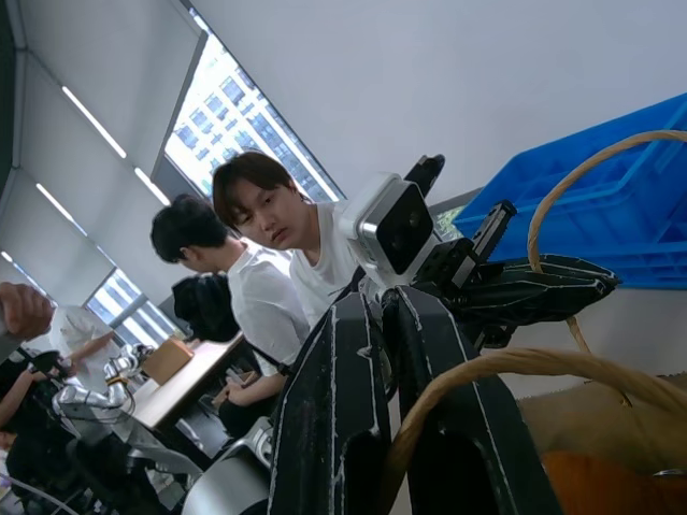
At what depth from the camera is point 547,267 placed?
197 millimetres

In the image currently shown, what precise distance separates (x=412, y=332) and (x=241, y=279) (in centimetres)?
104.6

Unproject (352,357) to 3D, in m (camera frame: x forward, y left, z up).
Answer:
(0.068, -0.001, -0.016)

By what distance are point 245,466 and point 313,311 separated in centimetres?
64.4

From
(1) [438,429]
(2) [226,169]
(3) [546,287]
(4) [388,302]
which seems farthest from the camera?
(2) [226,169]

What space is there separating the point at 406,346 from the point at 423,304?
0.41 inches

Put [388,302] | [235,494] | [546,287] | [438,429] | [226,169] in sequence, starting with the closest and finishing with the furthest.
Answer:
[438,429] → [388,302] → [546,287] → [235,494] → [226,169]

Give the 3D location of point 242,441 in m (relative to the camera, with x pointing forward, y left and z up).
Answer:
(0.371, 0.089, -0.162)

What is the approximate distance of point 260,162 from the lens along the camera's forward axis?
86.7cm

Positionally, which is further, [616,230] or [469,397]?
[616,230]

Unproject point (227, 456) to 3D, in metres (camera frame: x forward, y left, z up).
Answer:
(0.367, 0.102, -0.174)

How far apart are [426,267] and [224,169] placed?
71.4 cm

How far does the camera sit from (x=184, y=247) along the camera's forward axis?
1.150 metres

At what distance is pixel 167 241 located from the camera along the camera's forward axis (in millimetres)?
1137

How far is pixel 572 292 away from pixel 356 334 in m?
0.138

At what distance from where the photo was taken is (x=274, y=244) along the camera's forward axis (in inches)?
35.42

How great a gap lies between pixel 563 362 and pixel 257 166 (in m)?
0.845

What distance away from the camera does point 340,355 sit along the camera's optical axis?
0.225 feet

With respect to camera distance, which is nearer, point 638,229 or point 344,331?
point 344,331

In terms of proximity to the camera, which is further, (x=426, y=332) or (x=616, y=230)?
(x=616, y=230)

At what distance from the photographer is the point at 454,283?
226mm

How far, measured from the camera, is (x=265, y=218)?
870mm

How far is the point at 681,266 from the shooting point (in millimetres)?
386
